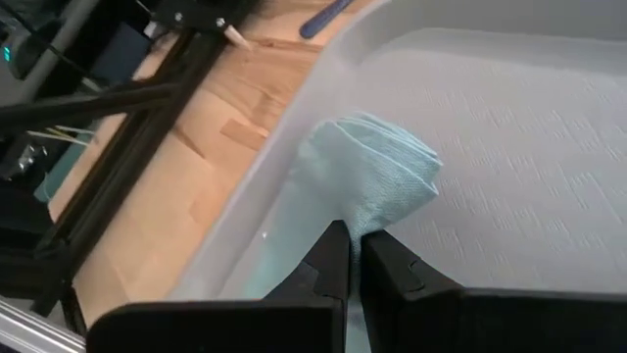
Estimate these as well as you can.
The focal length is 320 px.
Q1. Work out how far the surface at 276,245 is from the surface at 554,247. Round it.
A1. 14 cm.

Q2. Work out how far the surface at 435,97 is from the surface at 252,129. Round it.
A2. 15 cm.

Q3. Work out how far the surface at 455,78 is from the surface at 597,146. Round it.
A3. 7 cm.

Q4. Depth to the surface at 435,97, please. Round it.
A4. 18 cm.

